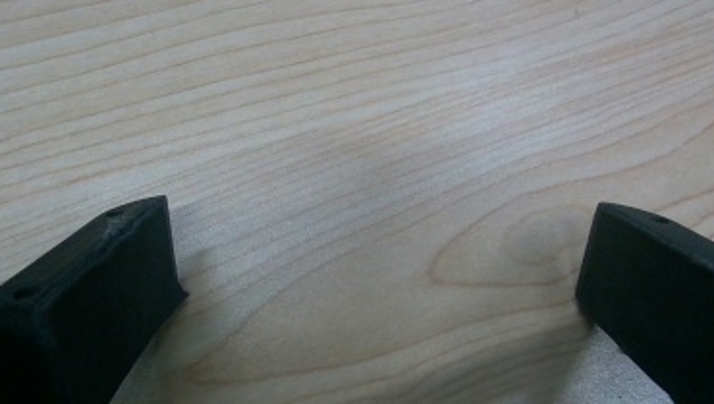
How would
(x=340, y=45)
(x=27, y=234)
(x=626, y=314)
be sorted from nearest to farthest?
1. (x=626, y=314)
2. (x=27, y=234)
3. (x=340, y=45)

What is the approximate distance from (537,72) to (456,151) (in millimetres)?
39

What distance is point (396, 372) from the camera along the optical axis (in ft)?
0.294

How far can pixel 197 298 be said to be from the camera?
94 mm

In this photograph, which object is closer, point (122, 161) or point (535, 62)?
point (122, 161)

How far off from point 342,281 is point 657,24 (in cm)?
13.1

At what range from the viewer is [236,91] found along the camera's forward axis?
119 millimetres

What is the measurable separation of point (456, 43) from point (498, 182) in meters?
0.048

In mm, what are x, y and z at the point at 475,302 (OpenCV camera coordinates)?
(27, 23, 97)

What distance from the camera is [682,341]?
66mm

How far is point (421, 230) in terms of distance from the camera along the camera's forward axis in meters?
0.104

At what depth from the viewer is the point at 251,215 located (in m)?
0.103

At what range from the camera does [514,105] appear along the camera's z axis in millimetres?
121

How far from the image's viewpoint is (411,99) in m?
0.120

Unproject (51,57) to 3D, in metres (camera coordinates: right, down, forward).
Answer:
(-0.092, -0.044, 0.121)

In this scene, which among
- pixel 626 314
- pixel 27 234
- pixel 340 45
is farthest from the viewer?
pixel 340 45

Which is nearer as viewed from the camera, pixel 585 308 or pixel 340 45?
pixel 585 308

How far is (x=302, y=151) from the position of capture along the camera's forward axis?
0.366ft

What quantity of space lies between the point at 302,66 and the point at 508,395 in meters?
0.100

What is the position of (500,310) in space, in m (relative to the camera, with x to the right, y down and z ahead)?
(0.033, 0.025, 0.096)

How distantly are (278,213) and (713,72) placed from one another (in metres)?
0.135
